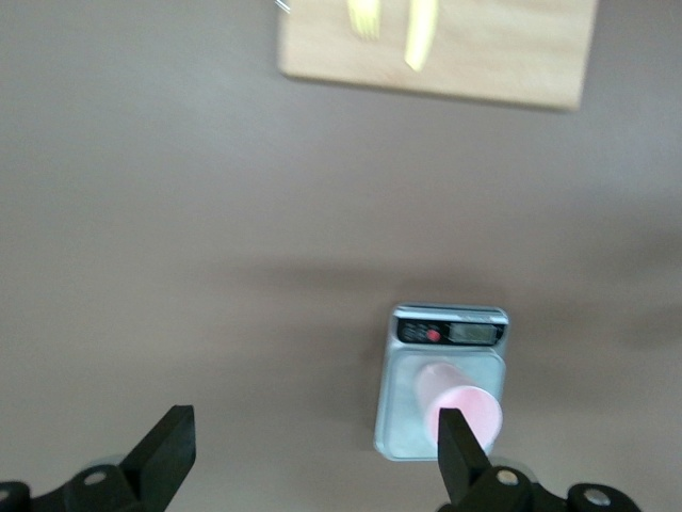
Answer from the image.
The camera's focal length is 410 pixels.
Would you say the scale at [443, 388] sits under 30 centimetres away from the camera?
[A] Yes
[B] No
B
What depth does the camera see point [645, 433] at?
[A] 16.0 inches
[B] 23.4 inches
B
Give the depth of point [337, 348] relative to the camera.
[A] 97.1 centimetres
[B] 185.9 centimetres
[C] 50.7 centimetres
C
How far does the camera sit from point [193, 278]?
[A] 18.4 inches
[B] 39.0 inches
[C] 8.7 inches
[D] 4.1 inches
A
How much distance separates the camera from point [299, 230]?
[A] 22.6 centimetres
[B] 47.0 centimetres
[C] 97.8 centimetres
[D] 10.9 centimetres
B
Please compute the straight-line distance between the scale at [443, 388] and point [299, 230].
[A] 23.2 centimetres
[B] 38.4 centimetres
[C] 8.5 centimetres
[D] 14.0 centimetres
A
